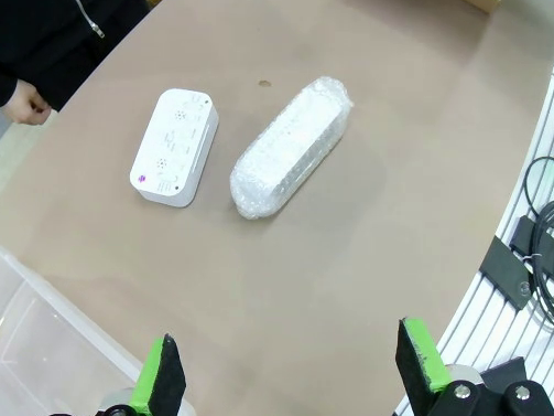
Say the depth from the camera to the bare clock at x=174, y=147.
44.5 cm
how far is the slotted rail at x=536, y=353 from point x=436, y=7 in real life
59.1 cm
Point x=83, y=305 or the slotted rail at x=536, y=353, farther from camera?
the slotted rail at x=536, y=353
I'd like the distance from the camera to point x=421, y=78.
51.4 cm
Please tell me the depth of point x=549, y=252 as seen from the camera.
56.9 cm
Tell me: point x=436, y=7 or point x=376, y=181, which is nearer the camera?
point x=376, y=181
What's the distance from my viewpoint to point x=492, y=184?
47.0 cm
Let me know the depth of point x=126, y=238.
46.5 cm
